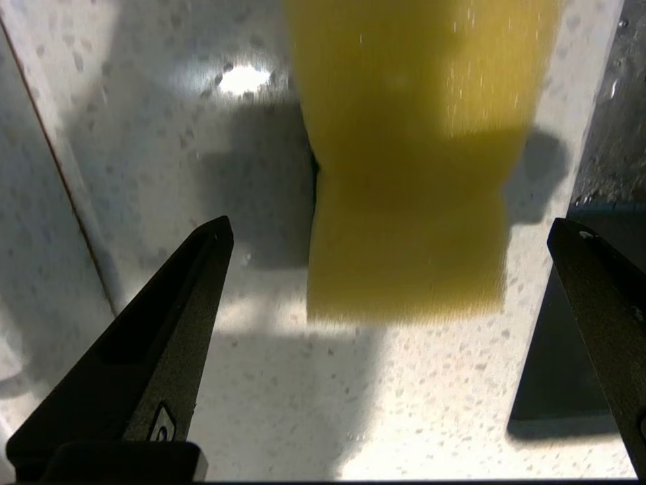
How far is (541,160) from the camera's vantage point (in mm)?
129

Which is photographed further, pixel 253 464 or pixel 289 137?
pixel 253 464

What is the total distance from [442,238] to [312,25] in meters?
0.065

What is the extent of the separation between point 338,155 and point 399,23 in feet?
0.116

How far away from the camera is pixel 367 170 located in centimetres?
11.8

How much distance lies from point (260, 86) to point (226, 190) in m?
0.033

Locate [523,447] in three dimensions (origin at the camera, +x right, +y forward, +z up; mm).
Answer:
(99, 206, -101)

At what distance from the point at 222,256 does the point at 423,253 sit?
55mm

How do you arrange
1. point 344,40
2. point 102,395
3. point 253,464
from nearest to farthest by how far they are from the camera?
point 102,395, point 344,40, point 253,464

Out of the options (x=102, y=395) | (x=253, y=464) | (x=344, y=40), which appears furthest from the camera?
(x=253, y=464)

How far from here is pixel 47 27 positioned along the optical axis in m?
0.112

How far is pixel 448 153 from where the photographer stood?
11.4cm

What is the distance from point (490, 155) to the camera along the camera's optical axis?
11.5 cm

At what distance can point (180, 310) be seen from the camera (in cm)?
8.9

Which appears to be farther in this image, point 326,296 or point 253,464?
point 253,464

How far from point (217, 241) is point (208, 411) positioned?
0.104 m

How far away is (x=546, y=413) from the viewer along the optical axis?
20.6 cm

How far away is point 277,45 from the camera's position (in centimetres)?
11.4

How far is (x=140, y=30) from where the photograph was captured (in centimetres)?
11.3

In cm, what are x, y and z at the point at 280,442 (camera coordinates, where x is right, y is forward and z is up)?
(-1.8, 19.7, -9.0)

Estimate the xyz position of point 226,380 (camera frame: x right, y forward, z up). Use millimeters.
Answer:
(-38, 176, -55)

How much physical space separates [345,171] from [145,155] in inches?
2.26

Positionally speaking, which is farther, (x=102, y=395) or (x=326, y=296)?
(x=326, y=296)
